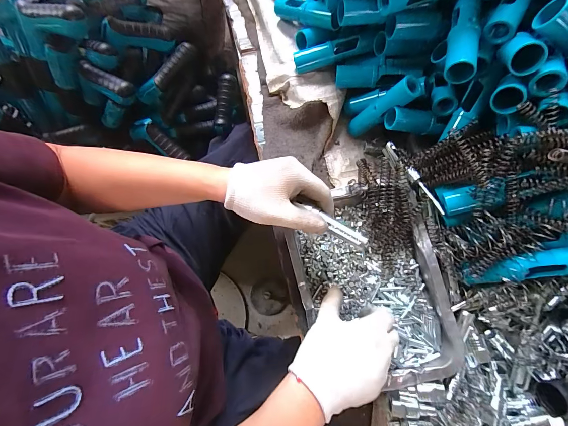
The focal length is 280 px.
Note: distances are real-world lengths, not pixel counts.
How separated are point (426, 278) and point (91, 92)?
0.64 meters

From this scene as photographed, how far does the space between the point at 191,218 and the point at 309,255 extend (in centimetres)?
26.4

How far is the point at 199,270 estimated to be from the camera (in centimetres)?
55.0

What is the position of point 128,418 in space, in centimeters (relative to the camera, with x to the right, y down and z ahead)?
(-12.8, 16.9, 22.9)

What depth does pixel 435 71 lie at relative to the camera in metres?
0.38

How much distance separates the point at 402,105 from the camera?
0.36 meters

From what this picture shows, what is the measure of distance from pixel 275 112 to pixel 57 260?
1.160 ft

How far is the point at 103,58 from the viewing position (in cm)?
48.1

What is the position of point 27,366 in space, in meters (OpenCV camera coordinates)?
(-0.174, 0.104, 0.190)

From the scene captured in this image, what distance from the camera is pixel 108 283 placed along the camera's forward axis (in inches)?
10.10

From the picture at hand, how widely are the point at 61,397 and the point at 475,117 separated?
1.605 ft

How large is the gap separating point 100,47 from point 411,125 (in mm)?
513

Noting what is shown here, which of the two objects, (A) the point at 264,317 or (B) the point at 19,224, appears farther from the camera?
(A) the point at 264,317

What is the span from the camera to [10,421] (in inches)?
6.73

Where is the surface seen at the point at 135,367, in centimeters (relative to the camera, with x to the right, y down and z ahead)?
(-13.4, 14.0, 25.2)

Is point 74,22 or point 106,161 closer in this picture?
point 106,161

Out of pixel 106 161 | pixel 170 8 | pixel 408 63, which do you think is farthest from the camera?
pixel 170 8

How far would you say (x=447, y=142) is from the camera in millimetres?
346

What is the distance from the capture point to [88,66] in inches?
18.98

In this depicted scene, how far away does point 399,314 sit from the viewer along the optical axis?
14.36 inches

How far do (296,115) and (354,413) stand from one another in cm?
42.2

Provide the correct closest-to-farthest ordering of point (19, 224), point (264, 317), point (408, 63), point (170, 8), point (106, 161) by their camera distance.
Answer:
point (19, 224) → point (106, 161) → point (408, 63) → point (170, 8) → point (264, 317)

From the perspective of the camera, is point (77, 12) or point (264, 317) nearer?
point (77, 12)
